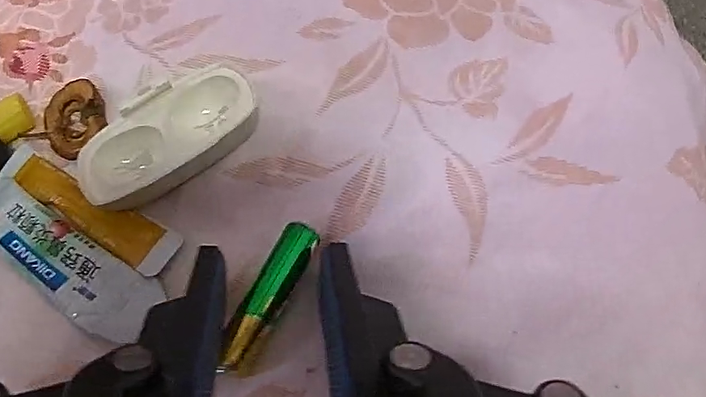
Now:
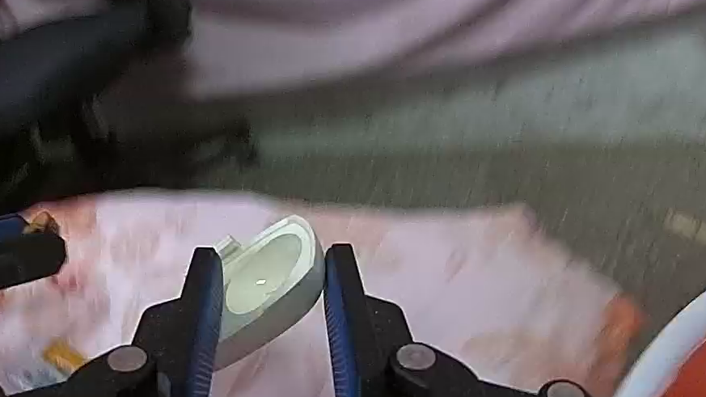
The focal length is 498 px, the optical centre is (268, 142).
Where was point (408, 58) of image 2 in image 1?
out of view
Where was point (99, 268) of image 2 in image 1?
[83, 39]
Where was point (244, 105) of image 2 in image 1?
out of view
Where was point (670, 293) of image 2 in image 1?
hidden
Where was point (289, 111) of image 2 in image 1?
out of view
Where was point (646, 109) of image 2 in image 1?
out of view
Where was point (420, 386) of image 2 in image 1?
on the gripper
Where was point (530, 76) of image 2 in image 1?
out of view
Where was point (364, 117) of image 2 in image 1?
out of view
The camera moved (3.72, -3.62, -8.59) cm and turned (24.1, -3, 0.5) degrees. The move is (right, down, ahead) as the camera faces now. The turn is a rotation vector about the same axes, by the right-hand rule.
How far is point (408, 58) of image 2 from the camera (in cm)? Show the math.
Match in image 1: out of view, so can't triangulate
Depth ≈ 90.7 cm
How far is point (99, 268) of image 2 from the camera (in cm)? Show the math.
Match in image 1: (83, 39)
Lens distortion: too large to triangulate
Depth ≈ 27.0 cm
